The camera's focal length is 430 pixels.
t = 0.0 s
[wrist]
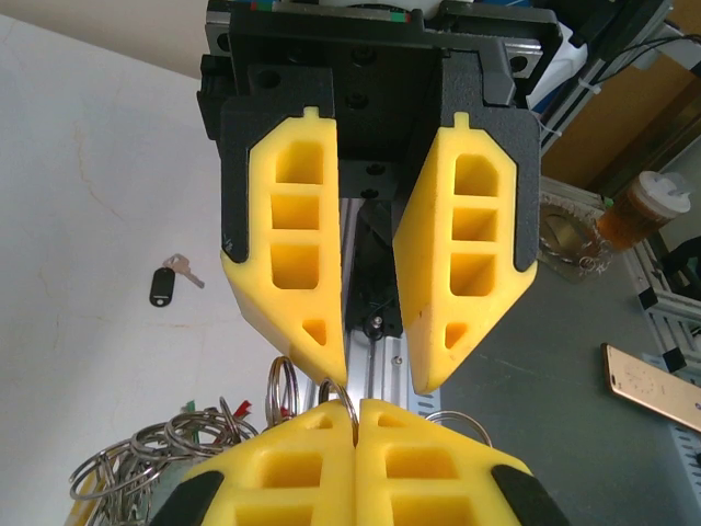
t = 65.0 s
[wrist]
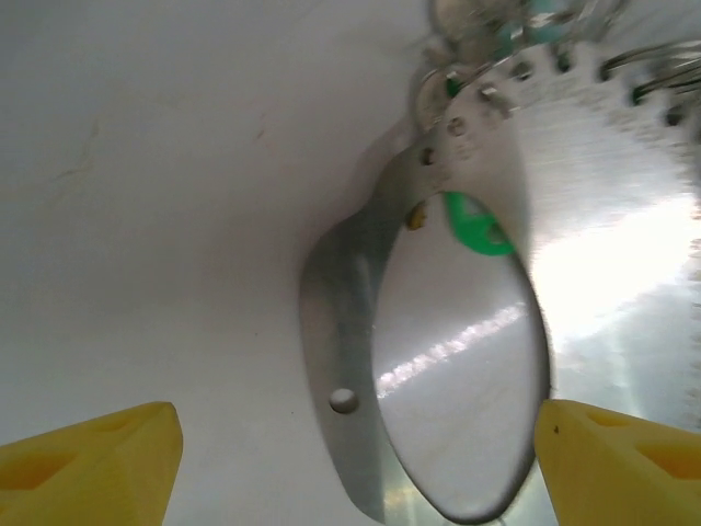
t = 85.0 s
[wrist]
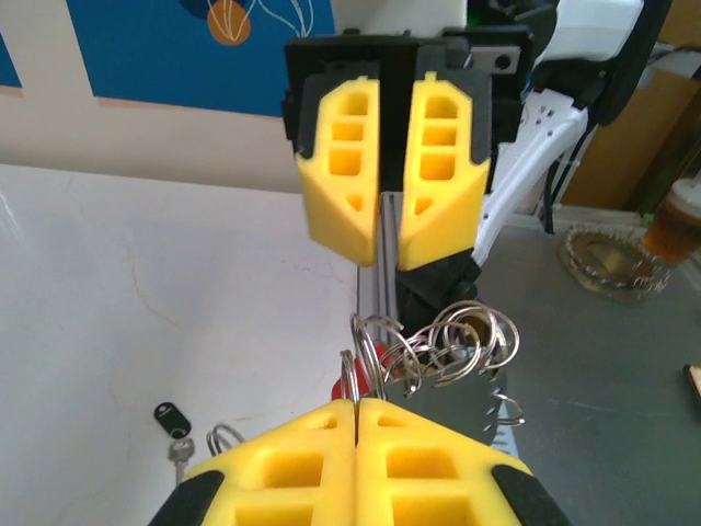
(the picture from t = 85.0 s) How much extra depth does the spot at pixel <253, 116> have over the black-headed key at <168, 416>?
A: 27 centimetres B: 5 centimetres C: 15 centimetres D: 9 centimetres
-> A
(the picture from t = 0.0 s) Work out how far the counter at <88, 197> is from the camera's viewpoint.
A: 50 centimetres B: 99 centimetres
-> A
